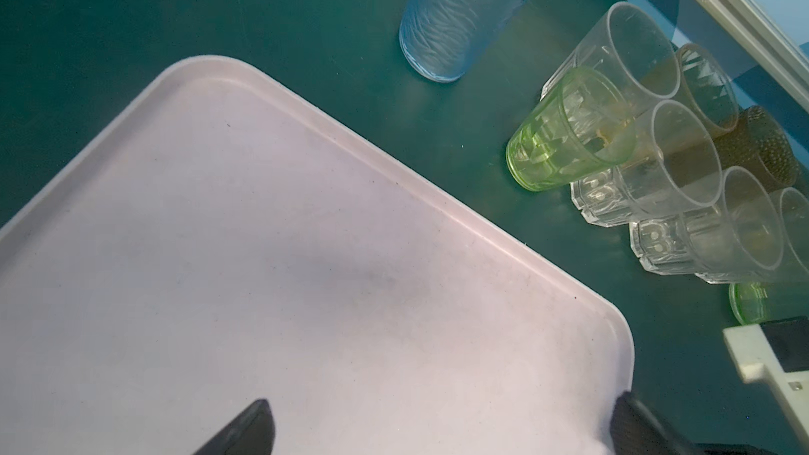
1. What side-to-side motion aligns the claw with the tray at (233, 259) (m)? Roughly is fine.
left 0.11
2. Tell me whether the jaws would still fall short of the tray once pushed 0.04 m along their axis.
yes
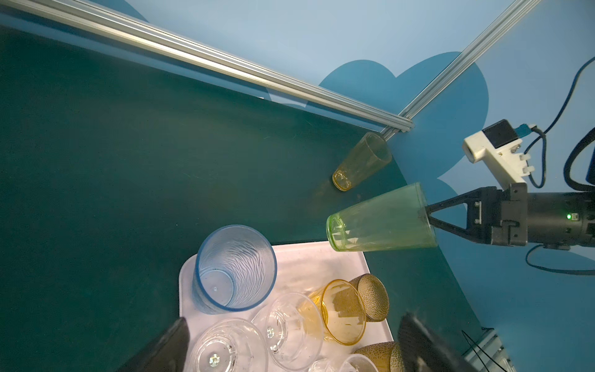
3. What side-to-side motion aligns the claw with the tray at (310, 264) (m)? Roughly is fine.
right 0.04
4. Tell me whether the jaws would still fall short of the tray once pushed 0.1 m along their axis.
yes
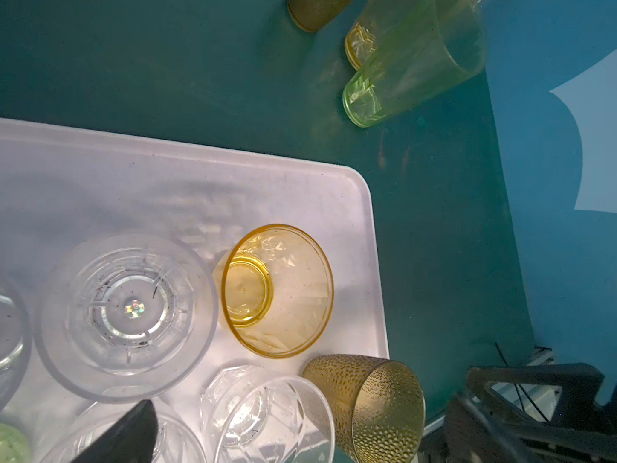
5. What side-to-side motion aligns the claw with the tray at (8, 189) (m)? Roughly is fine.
left 0.19
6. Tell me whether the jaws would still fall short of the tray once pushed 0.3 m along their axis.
no
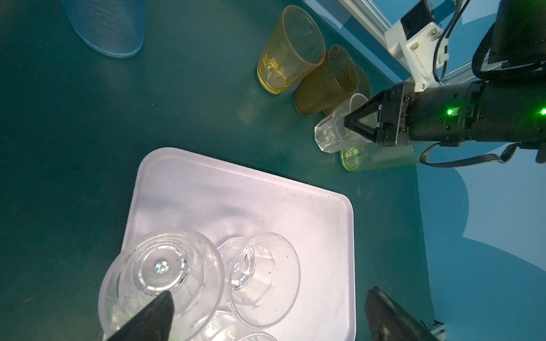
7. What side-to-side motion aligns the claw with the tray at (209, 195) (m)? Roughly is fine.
left 0.08
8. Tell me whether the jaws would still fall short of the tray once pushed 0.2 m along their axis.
no
